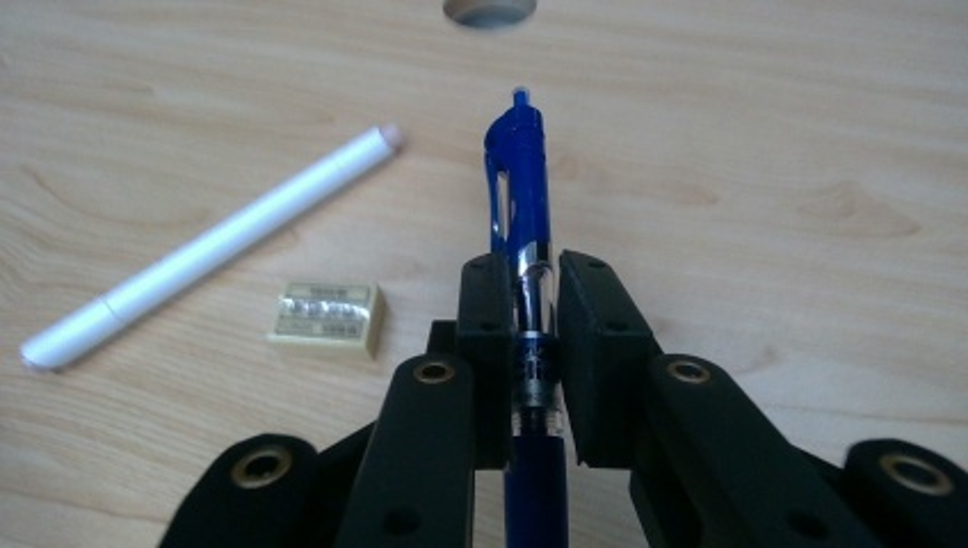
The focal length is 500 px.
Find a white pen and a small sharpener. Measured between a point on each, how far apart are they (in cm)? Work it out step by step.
White pen: at (206, 266), depth ≈ 17.4 cm
Small sharpener: at (325, 316), depth ≈ 15.4 cm
Difference in the image plane ≈ 5.1 cm
Depth difference = 17.4 - 15.4 = 2.0 cm
Distance = √(difference in the image plane² + depth difference²) = √(5.1² + 2.0²) = 5.5 cm
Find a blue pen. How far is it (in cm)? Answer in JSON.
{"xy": [517, 181], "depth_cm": 11.7}
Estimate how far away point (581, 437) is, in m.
0.08
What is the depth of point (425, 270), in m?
0.17
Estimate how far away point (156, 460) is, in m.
0.15
